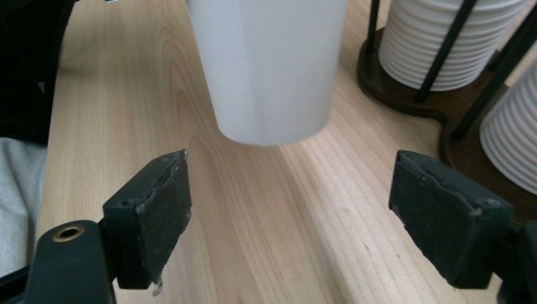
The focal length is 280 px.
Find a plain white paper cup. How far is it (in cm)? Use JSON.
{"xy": [269, 41], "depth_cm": 9.1}
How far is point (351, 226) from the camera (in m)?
0.171
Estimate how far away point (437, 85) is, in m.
0.198
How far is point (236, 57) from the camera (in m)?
0.097
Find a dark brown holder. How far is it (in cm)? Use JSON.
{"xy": [457, 107], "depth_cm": 19.4}
